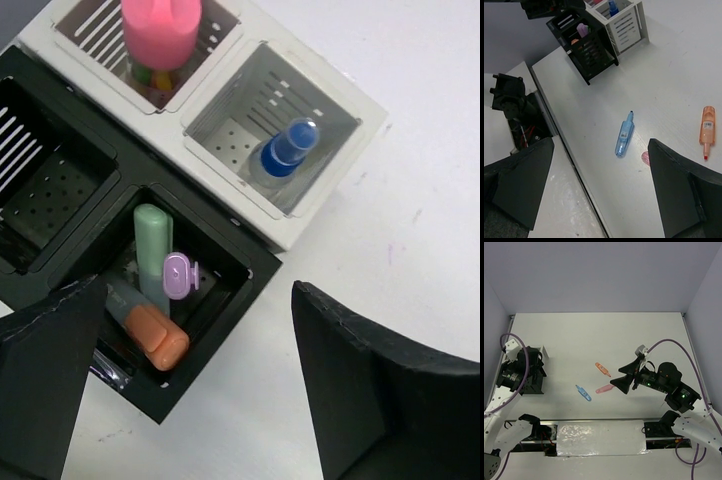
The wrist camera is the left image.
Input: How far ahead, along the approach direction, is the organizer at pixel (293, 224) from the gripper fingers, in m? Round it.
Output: Approximately 0.06 m.
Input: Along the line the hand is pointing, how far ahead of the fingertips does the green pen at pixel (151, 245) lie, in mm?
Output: The green pen at pixel (151, 245) is 62 mm ahead.
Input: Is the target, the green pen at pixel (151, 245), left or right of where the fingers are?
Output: Pretty sure it's left.
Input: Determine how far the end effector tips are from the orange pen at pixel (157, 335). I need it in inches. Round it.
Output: roughly 3 in
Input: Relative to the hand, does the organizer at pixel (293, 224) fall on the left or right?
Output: Should be right.
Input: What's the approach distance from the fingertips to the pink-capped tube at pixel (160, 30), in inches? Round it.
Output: Looks like 5 in.
